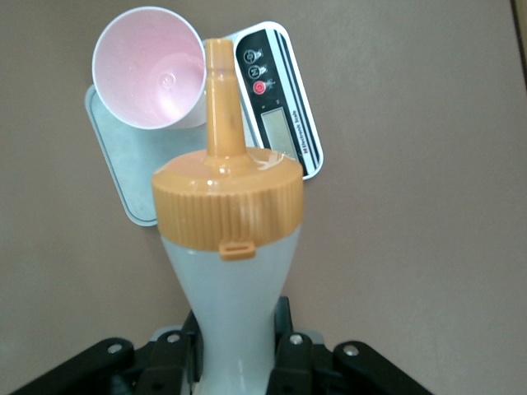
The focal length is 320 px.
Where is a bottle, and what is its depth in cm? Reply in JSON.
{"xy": [229, 197], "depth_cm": 9.1}
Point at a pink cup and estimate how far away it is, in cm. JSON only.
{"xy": [149, 53], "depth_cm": 24.4}
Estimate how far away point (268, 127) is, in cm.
30.1
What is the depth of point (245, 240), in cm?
9.6
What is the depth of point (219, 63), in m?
0.098
